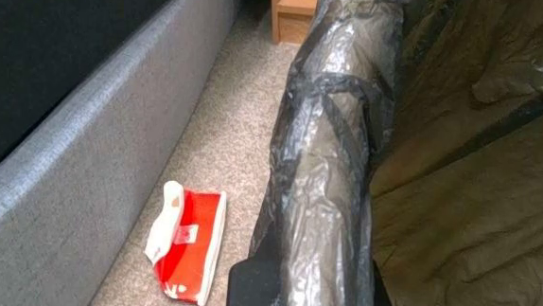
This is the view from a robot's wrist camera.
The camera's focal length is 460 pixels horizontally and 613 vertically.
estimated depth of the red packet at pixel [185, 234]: 0.681 m
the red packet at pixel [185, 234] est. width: 0.101 m
